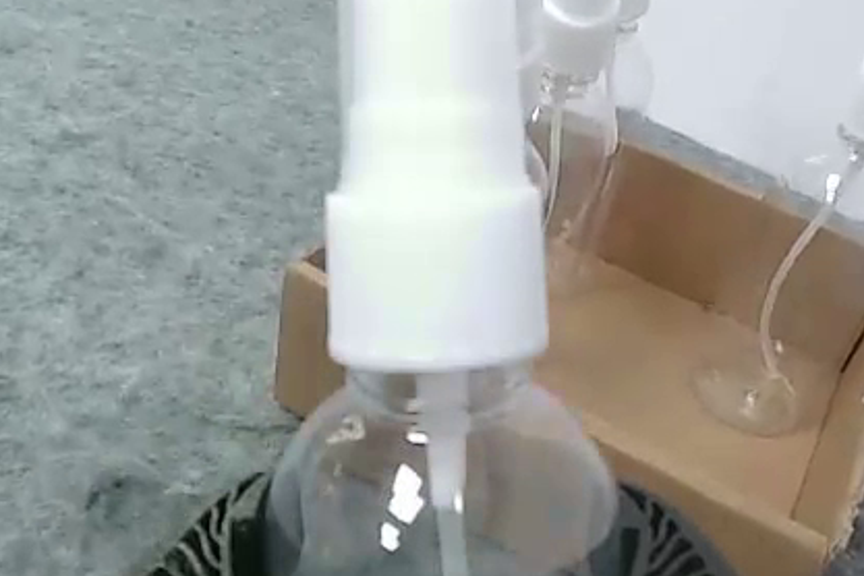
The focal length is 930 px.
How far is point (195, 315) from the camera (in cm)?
32.5
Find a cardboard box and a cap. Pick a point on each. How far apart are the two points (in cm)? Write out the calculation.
Cardboard box: at (690, 243), depth ≈ 38.2 cm
Cap: at (434, 208), depth ≈ 9.8 cm
Offset in the image plane ≈ 9.6 cm
Depth offset = 38.2 - 9.8 = 28.4 cm
Distance = √(offset in the image plane² + depth offset²) = √(9.6² + 28.4²) = 30.0 cm
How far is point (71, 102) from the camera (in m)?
0.407
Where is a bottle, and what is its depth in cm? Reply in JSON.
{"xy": [442, 560], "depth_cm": 10.5}
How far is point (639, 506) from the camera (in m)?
0.119
